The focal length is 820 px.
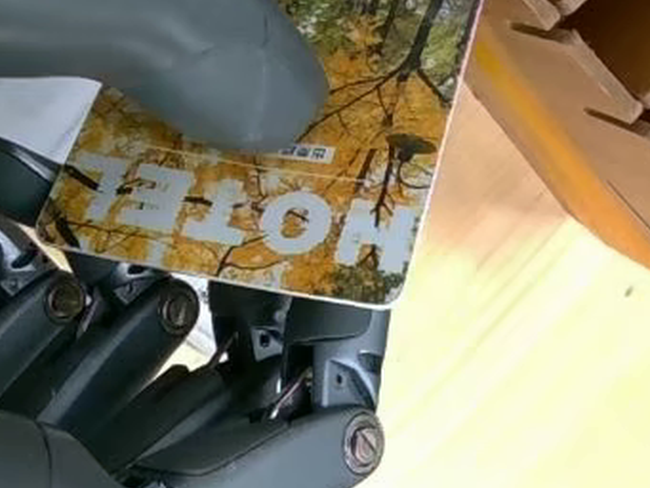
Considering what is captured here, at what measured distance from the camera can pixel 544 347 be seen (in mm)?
305

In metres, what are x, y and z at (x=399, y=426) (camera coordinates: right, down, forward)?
(0.027, 0.066, 0.294)

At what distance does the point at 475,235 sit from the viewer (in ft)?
0.924

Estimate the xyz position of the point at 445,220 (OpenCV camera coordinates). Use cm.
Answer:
(4.0, -0.8, 27.6)

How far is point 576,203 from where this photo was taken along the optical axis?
26.2 centimetres

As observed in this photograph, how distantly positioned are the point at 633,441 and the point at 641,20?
0.201m

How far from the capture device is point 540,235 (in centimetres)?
29.0

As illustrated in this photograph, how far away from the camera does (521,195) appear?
0.928 ft

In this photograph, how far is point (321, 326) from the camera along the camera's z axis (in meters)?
0.134

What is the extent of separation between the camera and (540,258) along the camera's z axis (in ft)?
0.961

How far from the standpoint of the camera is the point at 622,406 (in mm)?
326

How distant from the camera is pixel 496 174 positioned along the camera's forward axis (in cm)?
27.7

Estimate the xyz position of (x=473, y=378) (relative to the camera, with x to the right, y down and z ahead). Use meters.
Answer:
(0.054, 0.049, 0.299)
